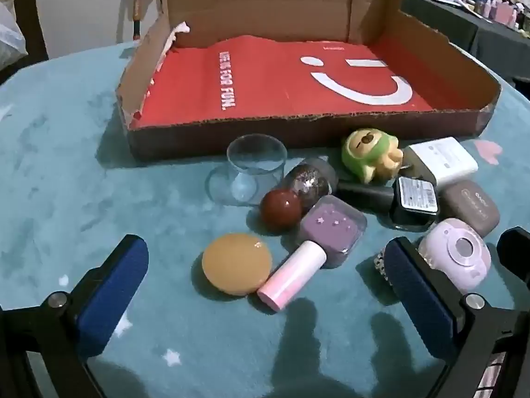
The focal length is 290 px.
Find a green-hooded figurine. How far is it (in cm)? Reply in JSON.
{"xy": [371, 152], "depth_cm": 19.9}
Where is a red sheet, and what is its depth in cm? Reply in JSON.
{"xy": [242, 77], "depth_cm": 30.9}
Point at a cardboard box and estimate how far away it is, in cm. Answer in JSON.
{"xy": [296, 3], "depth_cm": 39.1}
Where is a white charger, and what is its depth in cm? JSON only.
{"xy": [443, 161], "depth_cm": 19.7}
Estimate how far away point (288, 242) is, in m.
0.174
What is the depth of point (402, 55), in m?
0.374
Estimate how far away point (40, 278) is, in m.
0.138
